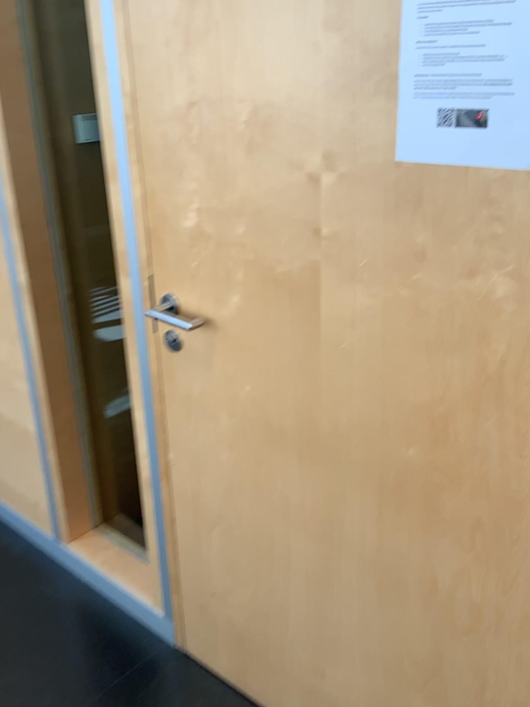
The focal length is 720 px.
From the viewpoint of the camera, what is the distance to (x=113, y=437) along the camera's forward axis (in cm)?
240

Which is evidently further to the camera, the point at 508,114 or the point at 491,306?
the point at 491,306

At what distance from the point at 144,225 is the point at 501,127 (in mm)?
845

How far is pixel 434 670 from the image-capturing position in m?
1.42

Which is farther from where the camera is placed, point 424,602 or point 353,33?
point 424,602

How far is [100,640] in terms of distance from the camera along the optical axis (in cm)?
209

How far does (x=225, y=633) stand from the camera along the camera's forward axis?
6.25 feet

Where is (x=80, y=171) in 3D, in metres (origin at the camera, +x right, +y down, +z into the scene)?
(-0.54, -0.53, 2.08)

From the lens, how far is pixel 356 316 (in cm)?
127

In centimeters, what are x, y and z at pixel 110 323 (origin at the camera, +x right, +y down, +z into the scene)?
(-50, -10, 231)

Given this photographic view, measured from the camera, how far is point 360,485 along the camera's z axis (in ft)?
4.59

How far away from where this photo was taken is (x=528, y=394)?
3.57 feet

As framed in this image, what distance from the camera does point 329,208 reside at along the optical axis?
1.23m

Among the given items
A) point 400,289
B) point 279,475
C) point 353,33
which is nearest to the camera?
point 353,33

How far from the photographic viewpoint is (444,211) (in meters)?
1.09

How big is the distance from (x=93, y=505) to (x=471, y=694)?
145 cm

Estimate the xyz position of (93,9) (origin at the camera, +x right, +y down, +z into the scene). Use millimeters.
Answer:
(-351, -704, 1443)

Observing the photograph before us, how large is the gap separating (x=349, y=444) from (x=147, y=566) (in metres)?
1.10

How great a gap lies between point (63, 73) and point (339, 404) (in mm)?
1212

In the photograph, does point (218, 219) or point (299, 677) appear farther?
point (299, 677)

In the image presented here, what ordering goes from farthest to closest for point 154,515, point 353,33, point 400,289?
point 154,515, point 400,289, point 353,33

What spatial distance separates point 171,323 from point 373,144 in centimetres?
70

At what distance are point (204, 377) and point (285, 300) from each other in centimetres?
34
